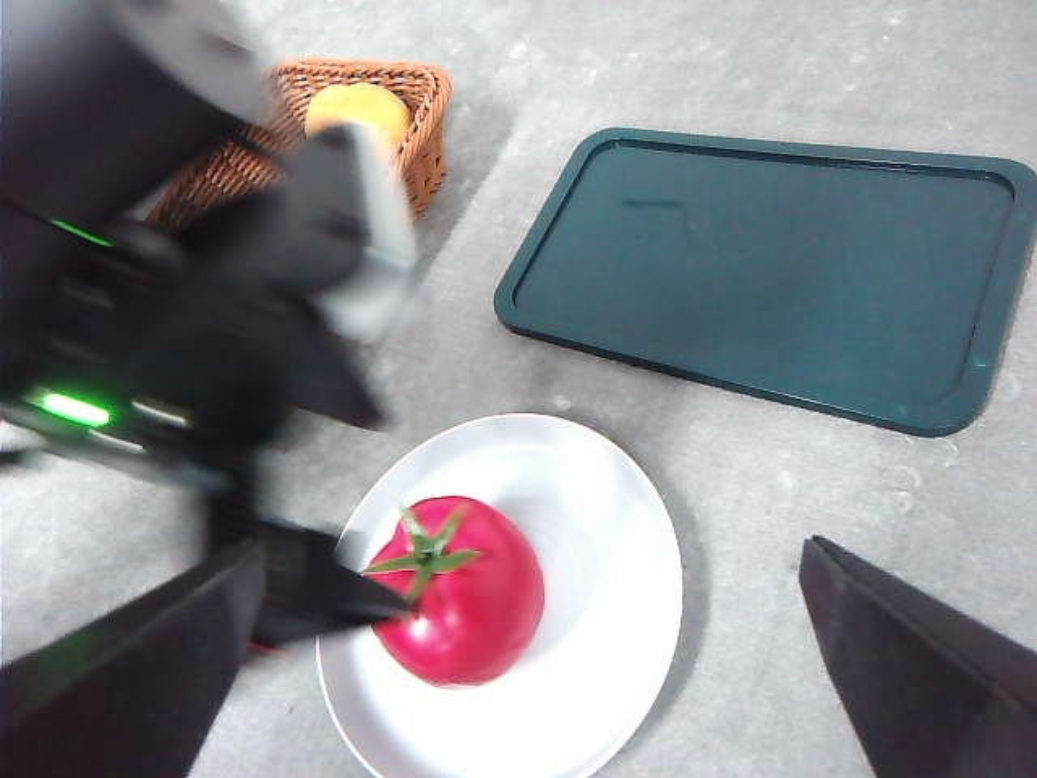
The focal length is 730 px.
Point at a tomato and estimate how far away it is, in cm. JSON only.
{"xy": [459, 559], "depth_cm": 29.8}
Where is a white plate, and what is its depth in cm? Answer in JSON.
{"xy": [556, 717], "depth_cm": 32.1}
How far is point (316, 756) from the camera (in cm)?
35.3
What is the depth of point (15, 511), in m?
0.513
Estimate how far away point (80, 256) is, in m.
0.170
